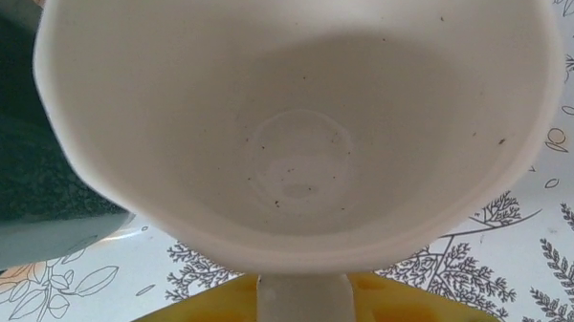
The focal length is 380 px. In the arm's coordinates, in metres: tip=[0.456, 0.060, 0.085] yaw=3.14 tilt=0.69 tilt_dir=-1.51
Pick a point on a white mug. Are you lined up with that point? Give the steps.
White mug: pixel (275, 144)
Spot straight below the gripper: (309, 284)
Offset right in the picture ≈ -0.014 m
Offset up in the picture ≈ 0.047 m
Picture right, in the arm's axes = (cos(yaw), sin(yaw)) = (cos(3.14), sin(3.14)) = (-1.000, 0.002)
Picture up, in the arm's axes = (-sin(yaw), cos(yaw)) = (-0.002, -1.000)
Move = offset right × picture right + offset up × picture up = -0.014 × (-1.000, 0.002) + 0.047 × (-0.002, -1.000) = (0.014, -0.047) m
New position = tip + move = (0.456, 0.060) + (0.014, -0.047) = (0.470, 0.013) m
Length of the move = √(0.014² + (-0.047)²) = 0.049 m
Lined up (within 0.02 m)? 0.049 ≥ 0.02, so no
